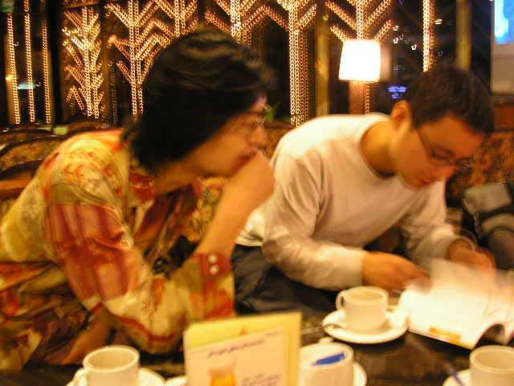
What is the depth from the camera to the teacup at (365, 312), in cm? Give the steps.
Edges: (336, 307), (388, 307)
Actual span across the line of sight ~ 9.2 cm
Apparent span = 388 - 336 = 52 px
Focal length ~ 560 px
Distance from the camera = focal length * actual span / apparent span = 560 * 9.2 / 52 = 99.1 cm
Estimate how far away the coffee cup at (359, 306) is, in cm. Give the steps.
Edges: (336, 308), (388, 308)
Actual span across the line of sight ~ 9.2 cm
Apparent span = 388 - 336 = 52 px
Distance from the camera = focal length * actual span / apparent span = 560 * 9.2 / 52 = 99.1 cm
